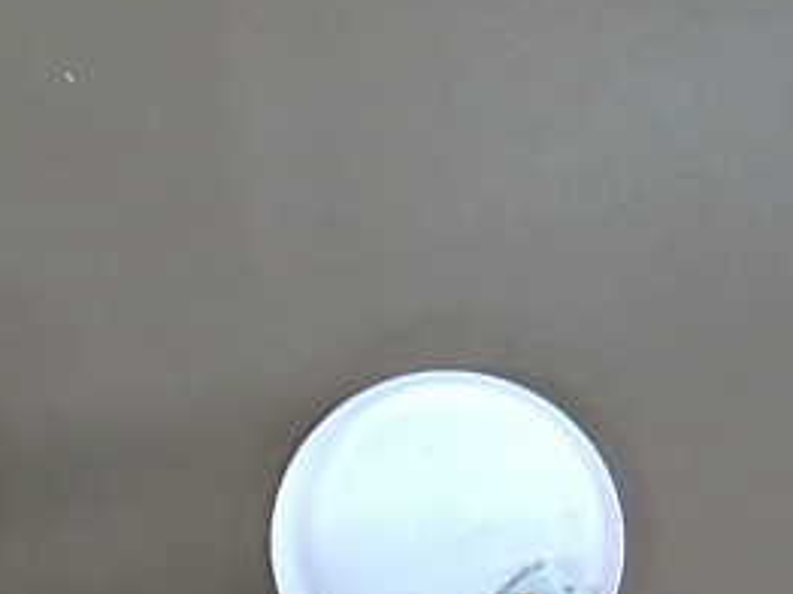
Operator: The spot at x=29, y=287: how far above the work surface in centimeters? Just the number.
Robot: 0.0
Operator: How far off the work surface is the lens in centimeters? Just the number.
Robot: 61.4
